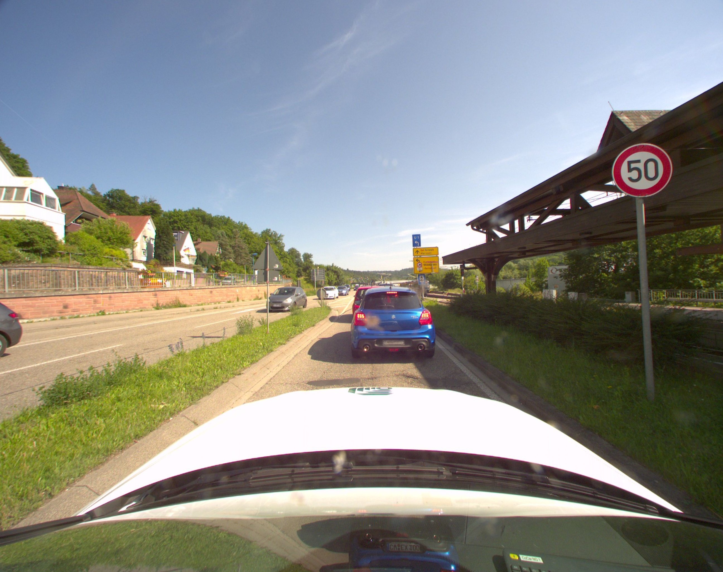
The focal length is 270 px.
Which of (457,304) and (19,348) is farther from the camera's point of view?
(457,304)

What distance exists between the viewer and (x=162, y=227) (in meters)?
51.6

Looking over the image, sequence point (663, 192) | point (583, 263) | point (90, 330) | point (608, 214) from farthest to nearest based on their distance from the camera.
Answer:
1. point (583, 263)
2. point (90, 330)
3. point (608, 214)
4. point (663, 192)

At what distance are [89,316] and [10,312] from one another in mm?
9511

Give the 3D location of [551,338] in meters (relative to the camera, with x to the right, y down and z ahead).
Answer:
(3.99, 1.16, 5.85)

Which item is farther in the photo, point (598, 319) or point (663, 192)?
point (598, 319)

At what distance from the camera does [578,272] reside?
30357mm

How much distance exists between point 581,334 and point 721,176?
291 centimetres

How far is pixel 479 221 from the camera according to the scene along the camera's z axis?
1242 centimetres

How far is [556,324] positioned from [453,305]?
6.12m

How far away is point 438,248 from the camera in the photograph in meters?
19.3

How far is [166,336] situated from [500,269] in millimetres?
13712

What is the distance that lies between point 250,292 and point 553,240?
2655cm

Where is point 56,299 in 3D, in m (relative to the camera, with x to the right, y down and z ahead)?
(-14.31, 0.69, 12.47)

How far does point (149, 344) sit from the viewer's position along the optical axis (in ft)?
24.7

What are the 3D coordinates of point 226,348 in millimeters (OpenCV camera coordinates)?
(-2942, 1334, 5678)

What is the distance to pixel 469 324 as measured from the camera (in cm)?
840

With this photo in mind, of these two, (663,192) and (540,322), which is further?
(540,322)

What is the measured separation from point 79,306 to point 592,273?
137 feet

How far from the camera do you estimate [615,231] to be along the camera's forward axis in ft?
23.0

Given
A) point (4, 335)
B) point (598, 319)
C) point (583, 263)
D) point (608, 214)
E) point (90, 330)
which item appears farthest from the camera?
point (583, 263)

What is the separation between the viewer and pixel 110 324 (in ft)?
37.5

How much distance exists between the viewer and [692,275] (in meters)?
19.1
